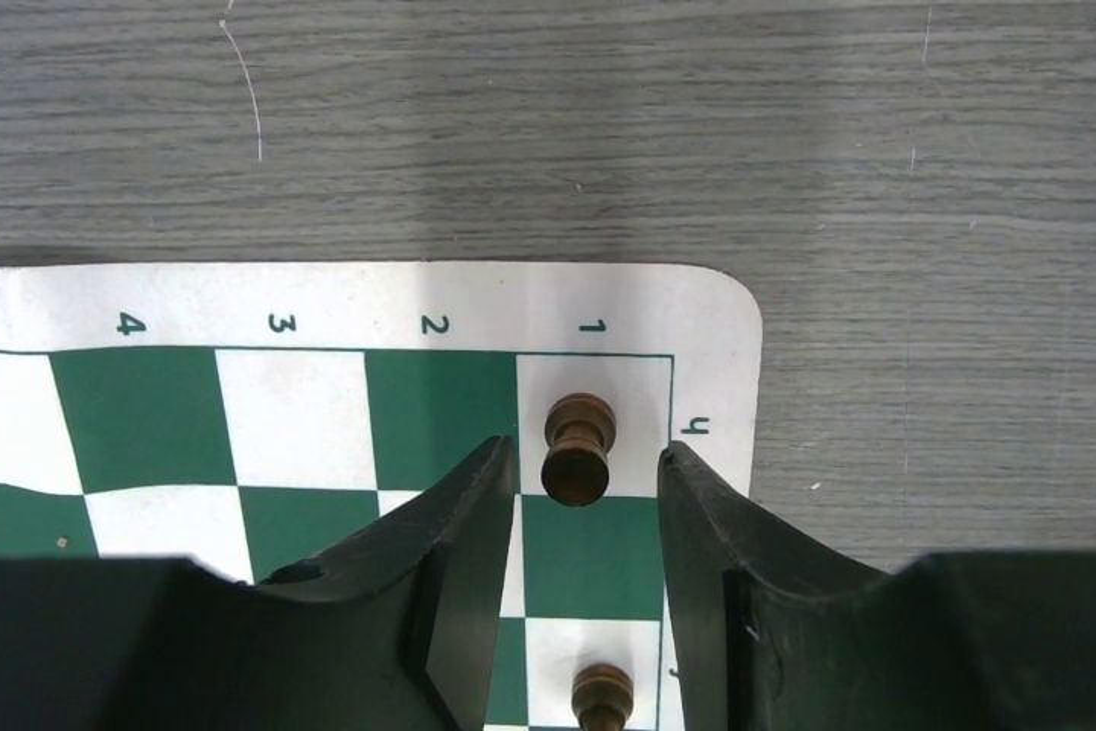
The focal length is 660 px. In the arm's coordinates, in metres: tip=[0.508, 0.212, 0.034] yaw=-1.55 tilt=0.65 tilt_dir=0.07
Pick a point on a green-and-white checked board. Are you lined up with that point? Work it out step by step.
Green-and-white checked board: pixel (215, 407)
Going straight down, the gripper lands at: (581, 453)
Gap right in the picture ≈ -0.093 m
Gap up in the picture ≈ 0.006 m
Picture right, in the arm's axes = (cos(yaw), sin(yaw)) = (cos(-1.55), sin(-1.55)) = (0.021, -1.000)
Picture up, in the arm's axes = (-sin(yaw), cos(yaw)) = (1.000, 0.021)
Move = gap right · picture right + gap up · picture up = -0.093 · (0.021, -1.000) + 0.006 · (1.000, 0.021) = (0.004, 0.093) m
New position = tip + move = (0.508, 0.212) + (0.004, 0.093) = (0.512, 0.305) m
Distance to move = √(0.004² + 0.093²) = 0.093 m
Lined up (within 0.02 m)? 0.093 ≥ 0.02, so no
